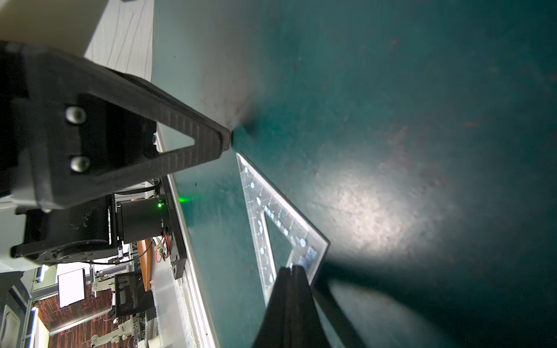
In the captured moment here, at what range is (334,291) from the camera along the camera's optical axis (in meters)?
0.088

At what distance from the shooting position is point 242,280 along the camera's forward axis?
153 millimetres

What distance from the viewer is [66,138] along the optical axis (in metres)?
0.079

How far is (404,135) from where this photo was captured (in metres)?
0.061

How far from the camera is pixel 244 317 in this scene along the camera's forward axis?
0.508 feet

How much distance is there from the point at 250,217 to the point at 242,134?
55 millimetres

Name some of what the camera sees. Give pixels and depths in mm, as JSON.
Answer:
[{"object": "set square", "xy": [255, 211], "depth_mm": 132}]

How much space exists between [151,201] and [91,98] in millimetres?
271

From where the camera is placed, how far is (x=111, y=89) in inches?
3.26

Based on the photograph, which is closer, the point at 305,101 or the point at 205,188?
the point at 305,101

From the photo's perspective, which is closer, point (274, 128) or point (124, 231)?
point (274, 128)

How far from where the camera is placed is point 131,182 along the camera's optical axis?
0.321 ft

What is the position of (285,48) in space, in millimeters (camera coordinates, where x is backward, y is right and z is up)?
(-97, 2, 56)

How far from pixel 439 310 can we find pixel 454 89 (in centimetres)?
6.0

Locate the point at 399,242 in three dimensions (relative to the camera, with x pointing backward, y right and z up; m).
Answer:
(-0.066, 0.040, -0.023)

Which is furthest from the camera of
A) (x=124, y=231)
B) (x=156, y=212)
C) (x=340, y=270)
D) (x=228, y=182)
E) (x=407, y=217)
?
(x=156, y=212)

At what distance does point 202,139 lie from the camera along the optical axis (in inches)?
4.22

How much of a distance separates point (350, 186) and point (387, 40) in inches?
1.87
